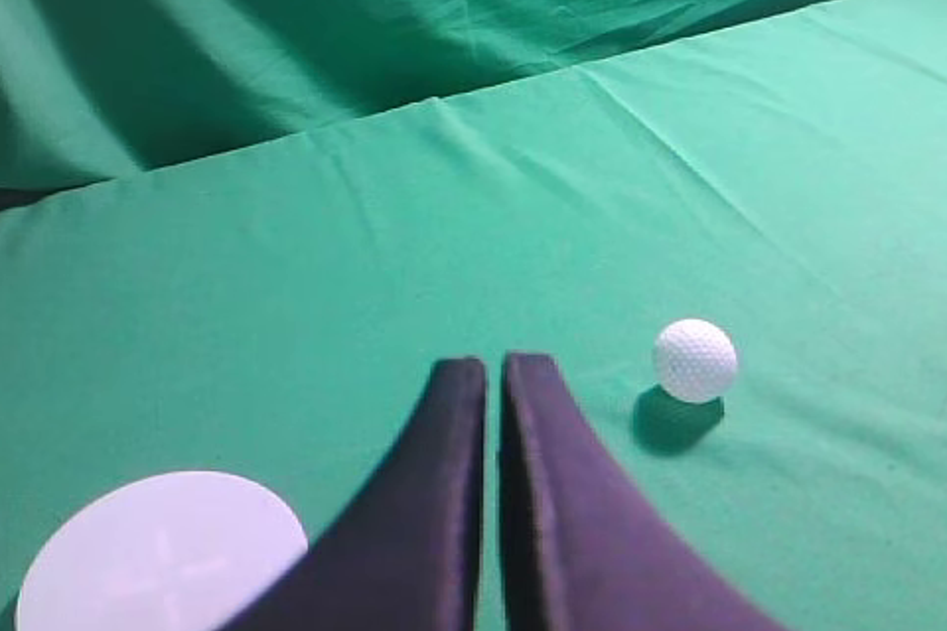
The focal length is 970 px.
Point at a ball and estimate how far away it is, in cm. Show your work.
Location: (697, 359)
Edges: (695, 320), (695, 403)
Size in pixels = 403 - 320 = 83 px
Actual size ≈ 3.9 cm
Depth = focal length · actual size / size in pixels = 970 · 3.9 / 83 = 45.6 cm
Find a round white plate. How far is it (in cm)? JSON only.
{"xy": [166, 557], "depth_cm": 42.5}
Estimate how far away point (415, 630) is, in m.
0.07
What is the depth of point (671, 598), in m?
0.07
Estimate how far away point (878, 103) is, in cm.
72.6
